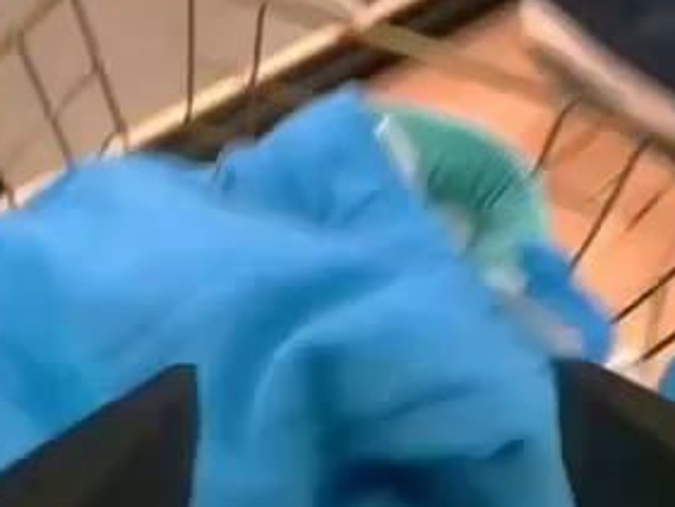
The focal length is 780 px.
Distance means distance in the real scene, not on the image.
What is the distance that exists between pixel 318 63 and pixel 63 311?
275mm

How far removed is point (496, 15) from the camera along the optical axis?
0.468 metres

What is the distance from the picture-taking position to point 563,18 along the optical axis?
1.312 ft

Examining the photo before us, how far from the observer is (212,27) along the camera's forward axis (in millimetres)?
1754

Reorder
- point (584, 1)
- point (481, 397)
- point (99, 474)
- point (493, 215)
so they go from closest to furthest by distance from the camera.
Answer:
point (99, 474) < point (481, 397) < point (493, 215) < point (584, 1)

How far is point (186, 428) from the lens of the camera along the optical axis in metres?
0.095

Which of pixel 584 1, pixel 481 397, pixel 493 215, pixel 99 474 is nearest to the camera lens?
pixel 99 474

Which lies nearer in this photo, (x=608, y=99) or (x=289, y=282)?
(x=289, y=282)

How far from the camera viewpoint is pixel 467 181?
0.245 m

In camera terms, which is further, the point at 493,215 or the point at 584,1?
the point at 584,1

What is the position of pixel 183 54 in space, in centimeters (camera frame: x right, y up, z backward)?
(-33.7, 43.5, -169.6)

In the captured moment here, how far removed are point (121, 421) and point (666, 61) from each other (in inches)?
13.57

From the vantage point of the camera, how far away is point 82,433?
8.1 cm

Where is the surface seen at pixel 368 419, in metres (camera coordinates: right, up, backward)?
(0.006, -0.033, -0.155)

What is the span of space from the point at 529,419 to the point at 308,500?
47mm

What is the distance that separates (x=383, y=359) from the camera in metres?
0.155

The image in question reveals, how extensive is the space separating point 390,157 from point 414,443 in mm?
91

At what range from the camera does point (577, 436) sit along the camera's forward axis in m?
0.100

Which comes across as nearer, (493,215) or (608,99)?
(493,215)

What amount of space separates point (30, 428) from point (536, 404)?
0.101 metres

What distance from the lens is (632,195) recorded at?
0.391 m

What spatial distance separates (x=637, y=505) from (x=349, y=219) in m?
0.128

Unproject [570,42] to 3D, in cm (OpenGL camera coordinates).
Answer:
(12.1, 11.0, -40.7)
